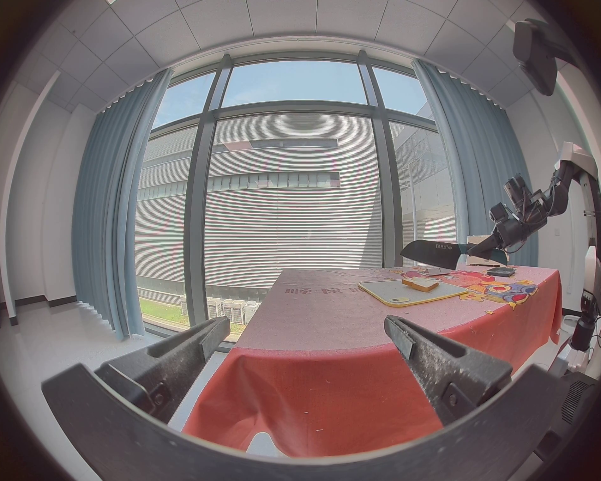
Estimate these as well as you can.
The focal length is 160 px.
Please report the distance between the lens and point 212,197.
[A] 0.31 m
[B] 0.15 m
[C] 1.21 m
[D] 0.61 m
C
distance camera point 253,194
[A] 0.41 m
[B] 1.20 m
[C] 0.59 m
[D] 0.84 m
B
camera to point 317,191 distance pls
[A] 2.15 m
[B] 1.20 m
[C] 3.88 m
[D] 6.98 m
B
